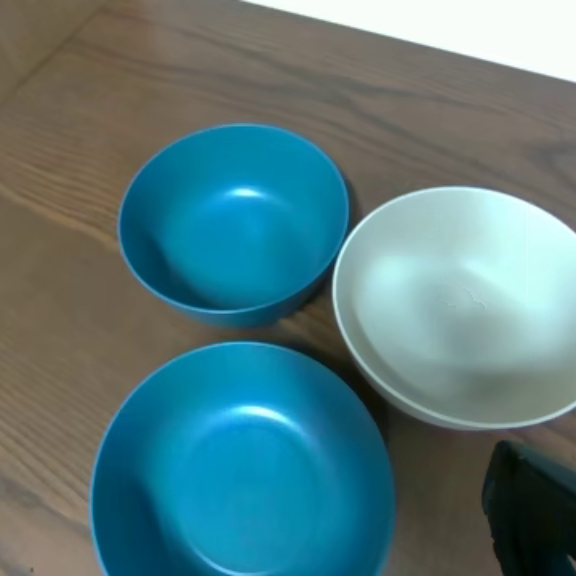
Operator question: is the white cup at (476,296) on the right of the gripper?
Yes.
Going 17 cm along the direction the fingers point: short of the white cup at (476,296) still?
Yes.
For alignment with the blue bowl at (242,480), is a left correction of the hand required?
No.
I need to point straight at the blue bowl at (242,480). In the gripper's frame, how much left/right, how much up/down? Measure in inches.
0.4 in to the right and 7.5 in down.
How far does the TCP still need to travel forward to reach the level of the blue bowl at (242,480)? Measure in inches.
7.1 in.
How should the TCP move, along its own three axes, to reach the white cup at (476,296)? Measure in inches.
7.4 in to the right, 4.1 in down and 10.9 in forward.
